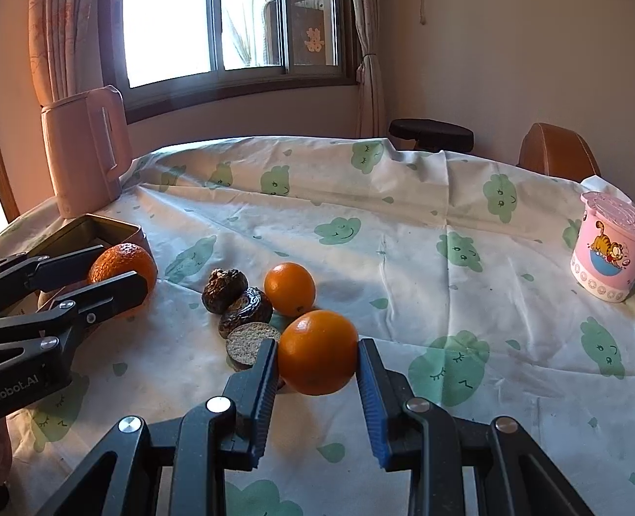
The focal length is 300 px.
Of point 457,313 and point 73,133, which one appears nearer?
point 457,313

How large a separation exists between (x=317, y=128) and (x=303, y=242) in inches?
71.72

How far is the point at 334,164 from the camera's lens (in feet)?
1.22

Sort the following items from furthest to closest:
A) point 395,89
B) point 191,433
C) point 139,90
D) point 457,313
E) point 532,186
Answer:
point 395,89 > point 139,90 > point 532,186 > point 457,313 > point 191,433

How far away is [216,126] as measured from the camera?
1.33m

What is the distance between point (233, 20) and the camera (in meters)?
1.22

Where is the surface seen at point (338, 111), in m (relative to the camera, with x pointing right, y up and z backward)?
(0.154, 1.064, -1.996)

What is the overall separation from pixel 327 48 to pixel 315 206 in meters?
2.15

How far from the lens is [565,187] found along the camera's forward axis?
0.29 m

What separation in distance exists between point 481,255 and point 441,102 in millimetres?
2282

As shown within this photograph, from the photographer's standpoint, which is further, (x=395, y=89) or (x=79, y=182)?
(x=395, y=89)

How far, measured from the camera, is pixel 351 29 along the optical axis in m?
1.80

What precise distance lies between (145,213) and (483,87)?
2353 mm

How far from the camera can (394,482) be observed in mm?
110

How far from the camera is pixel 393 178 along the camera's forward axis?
34.0 cm

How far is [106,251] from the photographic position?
0.14 m

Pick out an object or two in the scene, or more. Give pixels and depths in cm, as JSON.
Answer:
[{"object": "table", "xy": [459, 274], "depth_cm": 23.7}, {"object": "smaller orange", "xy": [317, 351], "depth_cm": 10.8}]

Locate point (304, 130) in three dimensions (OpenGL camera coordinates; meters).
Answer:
(-0.080, 0.816, -1.811)
